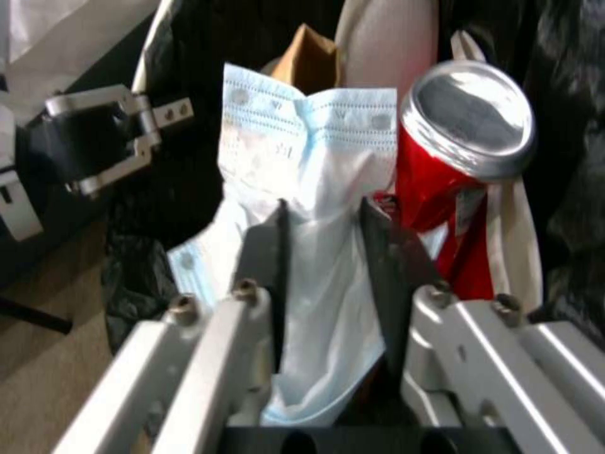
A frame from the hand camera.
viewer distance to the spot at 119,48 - 407 mm.
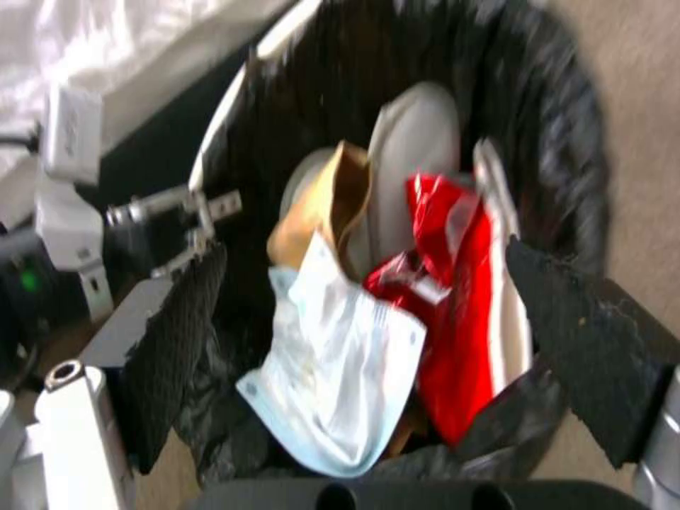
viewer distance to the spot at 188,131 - 485 mm.
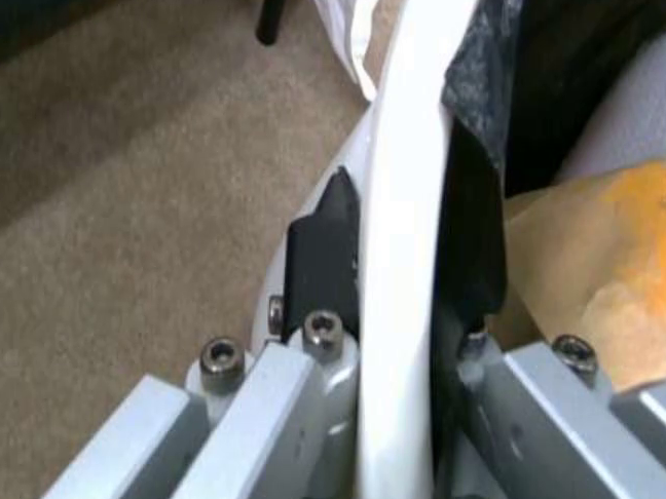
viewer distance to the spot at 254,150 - 572 mm.
